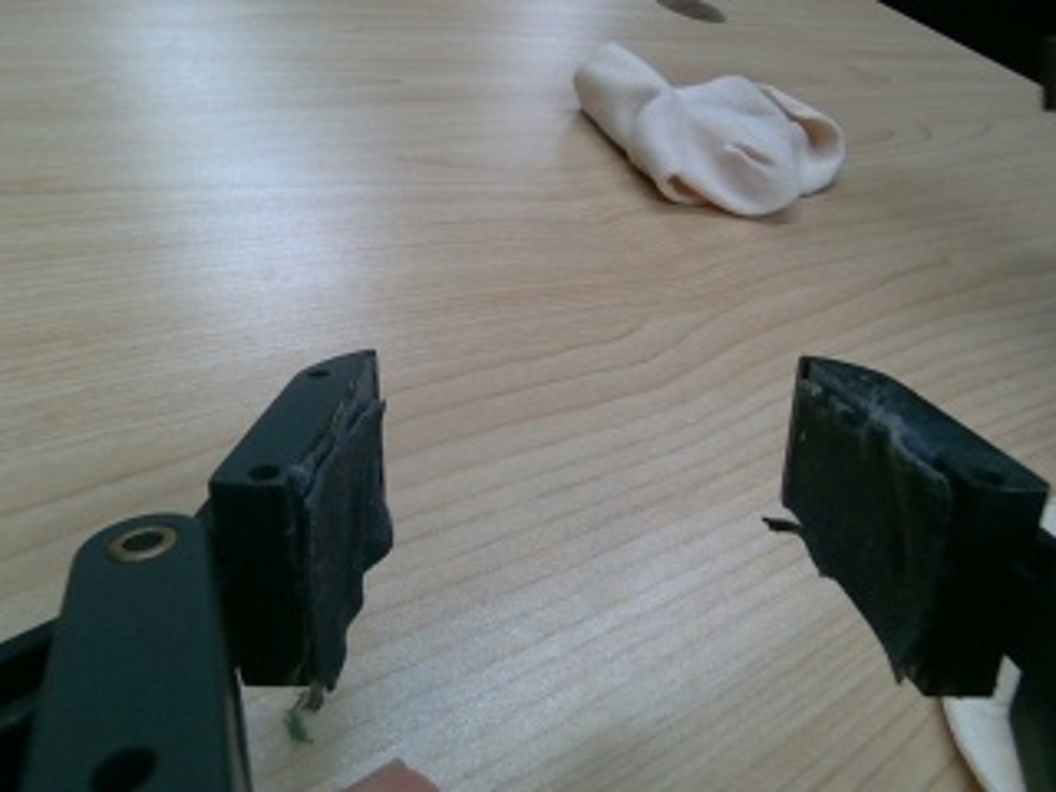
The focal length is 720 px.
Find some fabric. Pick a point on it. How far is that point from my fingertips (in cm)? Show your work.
Where the fingertips would meet: at (576, 443), depth ≈ 11.4 cm
Fabric: at (730, 143), depth ≈ 26.4 cm
Ahead = object depth - fingertip depth = 26.4 - 11.4 = 15.0 cm
Right of the fingertips ≈ 7.0 cm
Down from the fingertips ≈ -10.1 cm
Total distance = √(ahead² + right² + down²) = √(15.0² + 7.0² + (-10.1)²) = 19.4 cm
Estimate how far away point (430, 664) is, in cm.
12.0
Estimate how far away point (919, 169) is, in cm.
34.0
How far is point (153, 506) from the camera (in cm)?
12.9
